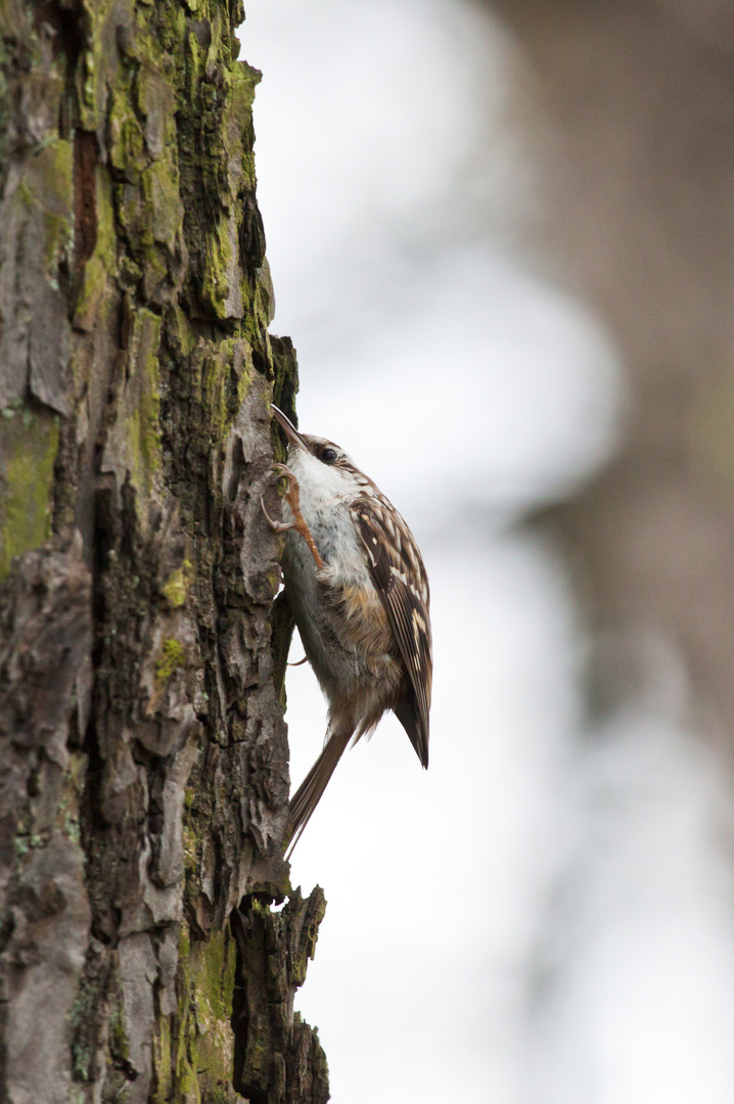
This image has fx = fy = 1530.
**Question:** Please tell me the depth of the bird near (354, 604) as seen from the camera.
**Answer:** roughly 39 cm

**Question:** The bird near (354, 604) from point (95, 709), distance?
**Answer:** roughly 14 cm

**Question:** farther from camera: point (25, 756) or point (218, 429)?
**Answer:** point (218, 429)

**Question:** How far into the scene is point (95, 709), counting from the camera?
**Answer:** roughly 25 cm

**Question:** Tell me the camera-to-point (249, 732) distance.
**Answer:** roughly 29 cm

